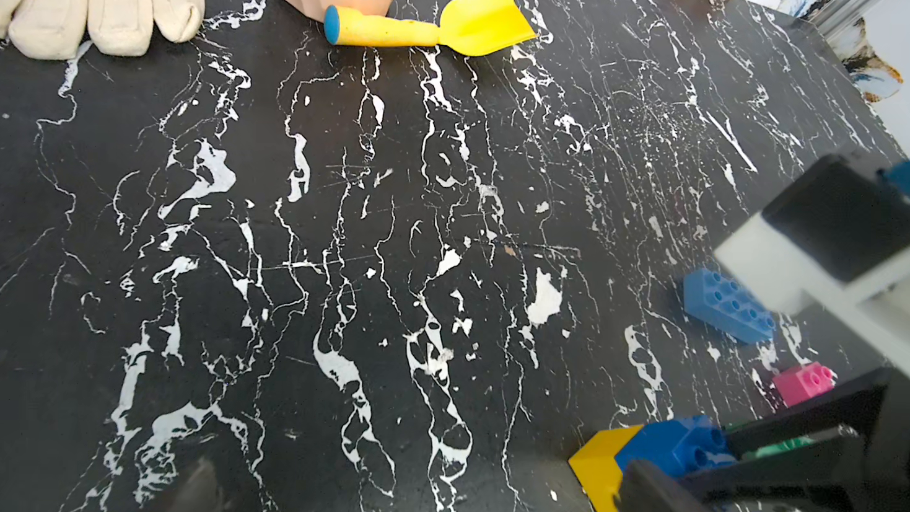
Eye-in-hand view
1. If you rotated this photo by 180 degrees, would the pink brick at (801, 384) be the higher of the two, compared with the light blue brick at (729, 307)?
Yes.
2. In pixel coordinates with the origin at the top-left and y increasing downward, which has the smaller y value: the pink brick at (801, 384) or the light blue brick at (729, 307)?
The light blue brick.
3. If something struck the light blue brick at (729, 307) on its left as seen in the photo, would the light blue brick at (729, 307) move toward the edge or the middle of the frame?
The edge.
